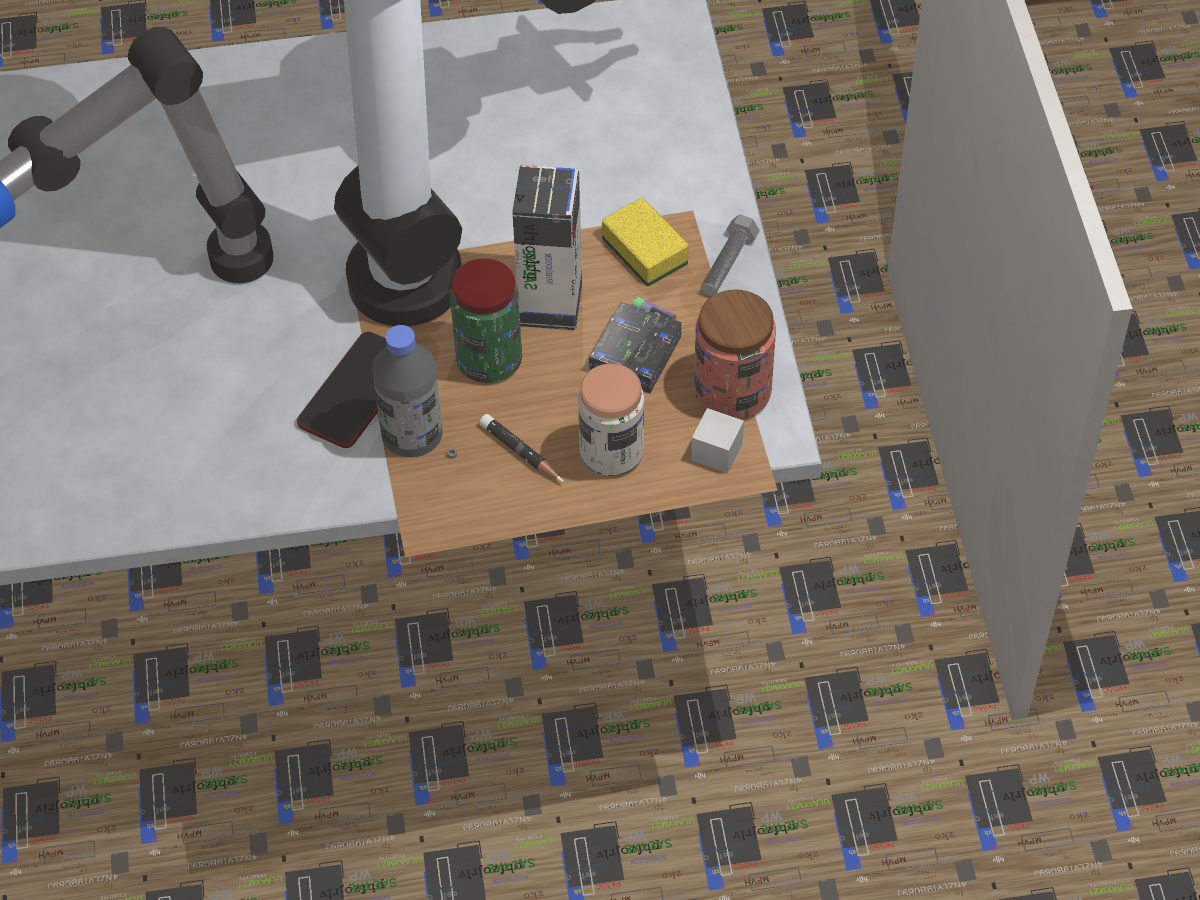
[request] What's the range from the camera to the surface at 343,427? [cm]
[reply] 274 centimeters
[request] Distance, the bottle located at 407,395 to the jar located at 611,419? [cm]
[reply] 22 centimeters
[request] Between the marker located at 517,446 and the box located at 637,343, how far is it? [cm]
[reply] 18 centimeters
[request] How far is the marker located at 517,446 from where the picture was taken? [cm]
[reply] 272 centimeters
